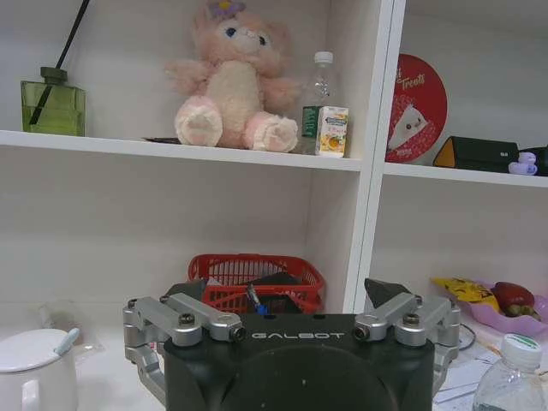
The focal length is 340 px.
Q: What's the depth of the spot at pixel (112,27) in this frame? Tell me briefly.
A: From the lens, the spot at pixel (112,27) is about 24.5 in away.
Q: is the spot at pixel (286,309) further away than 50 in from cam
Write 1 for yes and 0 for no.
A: 0
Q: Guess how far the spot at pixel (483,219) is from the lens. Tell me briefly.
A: The spot at pixel (483,219) sits 33.3 in from the camera.
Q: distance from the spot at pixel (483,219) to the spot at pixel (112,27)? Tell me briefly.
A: From the spot at pixel (483,219) to the spot at pixel (112,27) it is 37.2 in.
